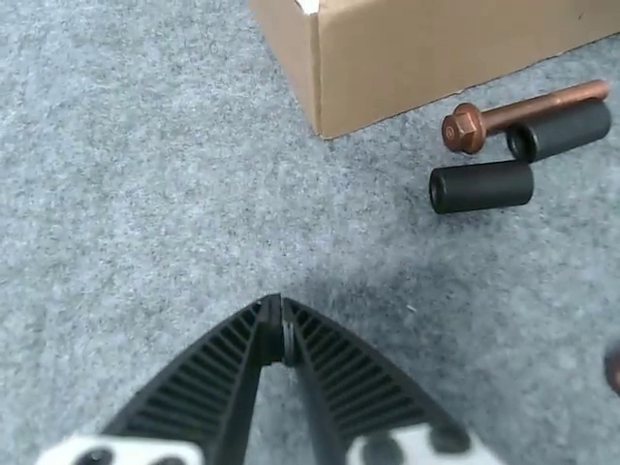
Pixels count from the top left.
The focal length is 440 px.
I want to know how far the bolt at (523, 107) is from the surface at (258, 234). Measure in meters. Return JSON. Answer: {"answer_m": 0.121}
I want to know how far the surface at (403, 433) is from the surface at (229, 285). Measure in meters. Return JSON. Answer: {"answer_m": 0.105}
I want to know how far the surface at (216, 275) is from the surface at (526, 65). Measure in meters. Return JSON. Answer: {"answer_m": 0.168}
